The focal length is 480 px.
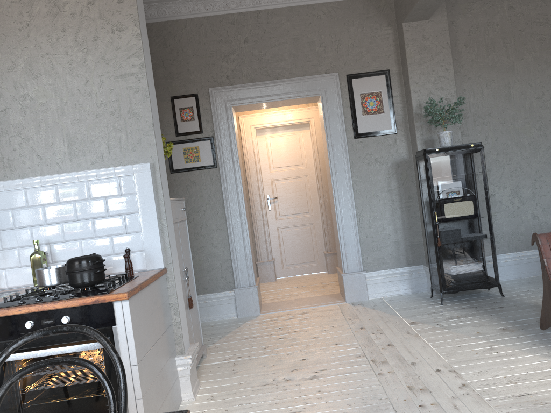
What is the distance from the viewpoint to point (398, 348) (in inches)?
136

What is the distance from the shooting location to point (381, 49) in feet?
16.4

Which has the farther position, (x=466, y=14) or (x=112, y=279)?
(x=466, y=14)

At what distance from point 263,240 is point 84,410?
15.1ft

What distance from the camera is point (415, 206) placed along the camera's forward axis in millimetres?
5048

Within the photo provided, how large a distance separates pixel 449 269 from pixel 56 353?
3.38 m

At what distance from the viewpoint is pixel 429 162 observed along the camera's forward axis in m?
4.41

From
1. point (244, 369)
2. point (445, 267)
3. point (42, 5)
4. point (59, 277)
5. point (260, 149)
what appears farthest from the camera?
point (260, 149)

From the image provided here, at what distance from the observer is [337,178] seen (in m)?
4.99

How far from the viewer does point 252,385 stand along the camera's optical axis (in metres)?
3.12

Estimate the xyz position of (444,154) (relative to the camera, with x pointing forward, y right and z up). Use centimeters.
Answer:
(442, 137, 48)

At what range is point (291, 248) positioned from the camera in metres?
6.99

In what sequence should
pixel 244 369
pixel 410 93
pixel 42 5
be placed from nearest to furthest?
1. pixel 42 5
2. pixel 244 369
3. pixel 410 93

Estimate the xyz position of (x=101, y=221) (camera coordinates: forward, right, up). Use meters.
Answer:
(2.94, -1.20, -0.09)

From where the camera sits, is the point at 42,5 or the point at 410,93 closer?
the point at 42,5

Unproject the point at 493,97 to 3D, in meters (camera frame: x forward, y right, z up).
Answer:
(5.05, 2.09, 1.16)

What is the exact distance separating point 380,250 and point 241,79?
2.30m

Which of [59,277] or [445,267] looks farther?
[445,267]

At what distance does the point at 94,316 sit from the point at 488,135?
4.30 m

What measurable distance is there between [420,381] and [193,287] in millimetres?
1862

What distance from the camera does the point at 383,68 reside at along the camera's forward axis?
197 inches

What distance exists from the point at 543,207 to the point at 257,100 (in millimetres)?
3242

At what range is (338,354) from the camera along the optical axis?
349cm
